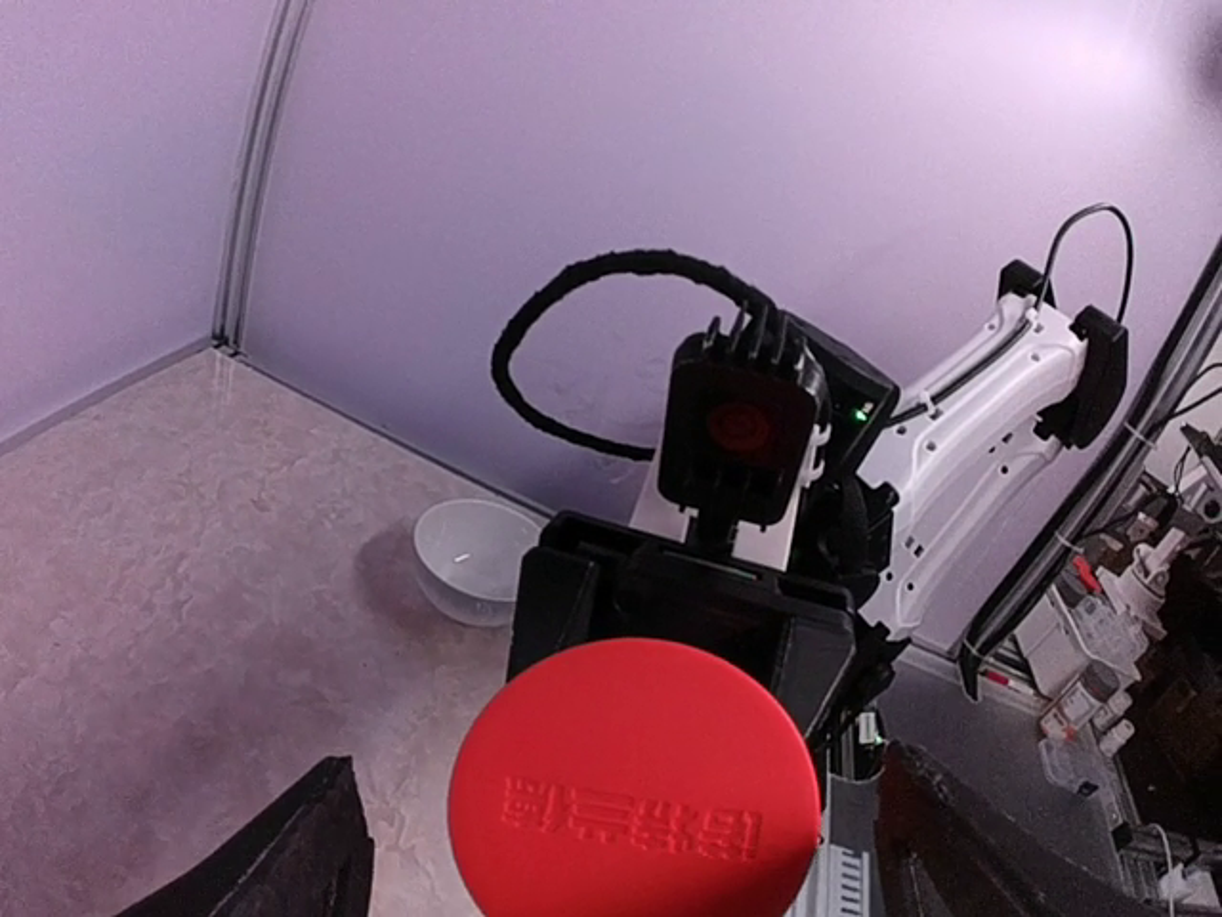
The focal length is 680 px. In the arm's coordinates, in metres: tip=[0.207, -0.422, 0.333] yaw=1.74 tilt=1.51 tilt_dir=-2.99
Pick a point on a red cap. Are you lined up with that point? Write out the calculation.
Red cap: pixel (634, 782)
Where the gripper would land if lowered straight down: (621, 793)
Error right in the image ≈ -0.003 m
Error up in the image ≈ -0.007 m
Image right, in the arm's axes = (cos(yaw), sin(yaw)) = (cos(1.74), sin(1.74)) = (-0.168, 0.986)
Image up, in the arm's axes = (-sin(yaw), cos(yaw)) = (-0.986, -0.168)
Move = error right · image right + error up · image up = -0.003 · (-0.168, 0.986) + (-0.007) · (-0.986, -0.168) = (0.007, -0.002) m
Target = tip + move = (0.207, -0.422) + (0.007, -0.002) = (0.214, -0.424) m
Length of the move = √(0.007² + (-0.002)²) = 0.007 m
Lined up (within 0.02 m)? 0.007 < 0.02, so yes
